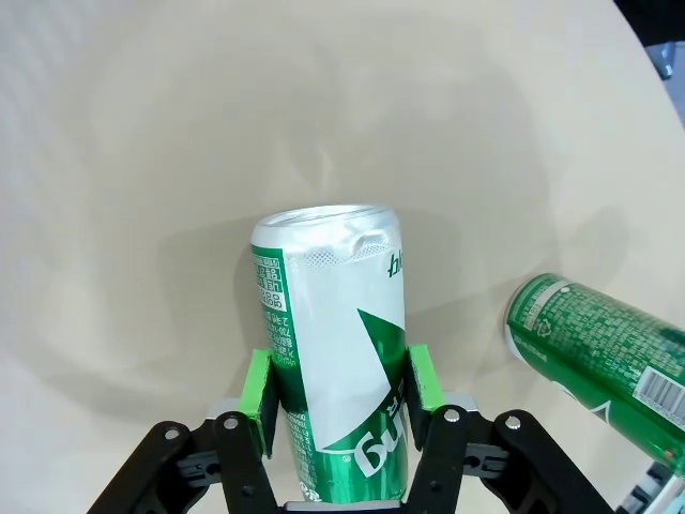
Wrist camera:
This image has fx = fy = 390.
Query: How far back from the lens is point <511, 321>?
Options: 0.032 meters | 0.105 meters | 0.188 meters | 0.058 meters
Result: 0.188 meters
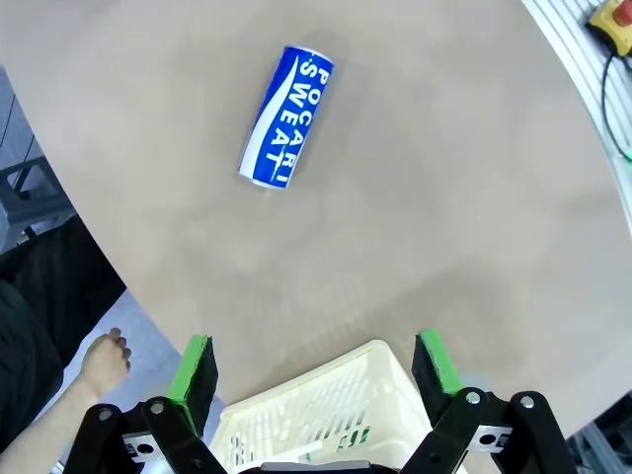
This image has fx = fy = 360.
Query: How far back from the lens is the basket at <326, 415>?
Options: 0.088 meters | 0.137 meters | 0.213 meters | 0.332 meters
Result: 0.332 meters
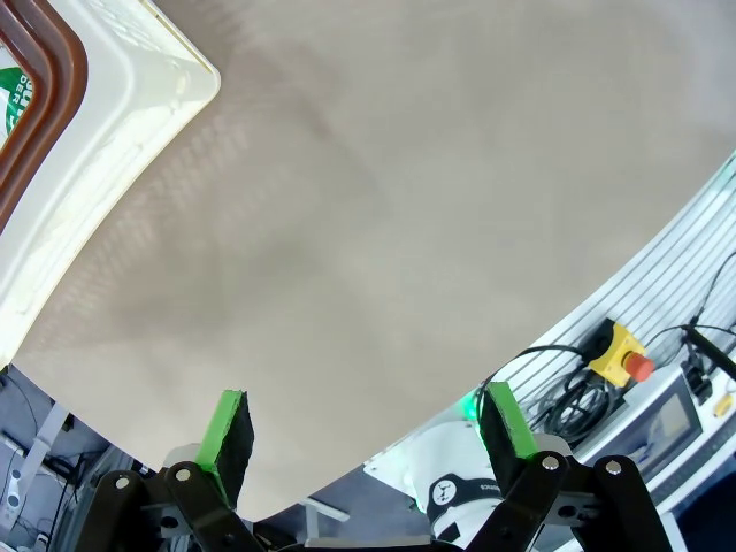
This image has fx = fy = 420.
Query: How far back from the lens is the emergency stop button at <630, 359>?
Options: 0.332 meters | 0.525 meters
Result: 0.525 meters
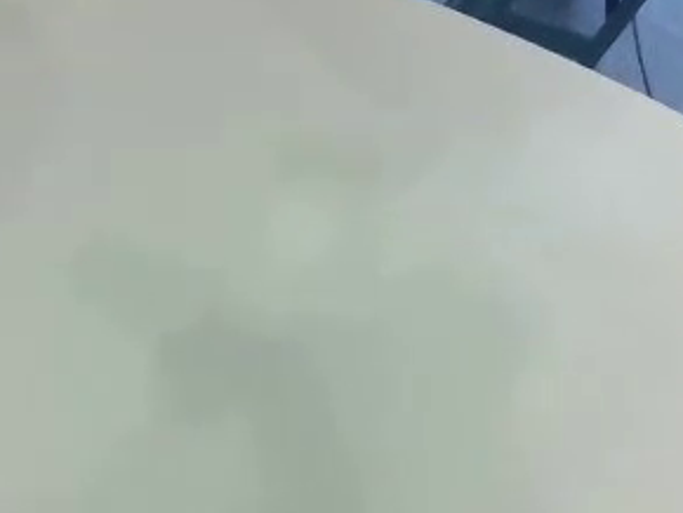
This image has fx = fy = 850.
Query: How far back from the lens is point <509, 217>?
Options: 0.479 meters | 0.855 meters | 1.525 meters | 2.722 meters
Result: 0.479 meters
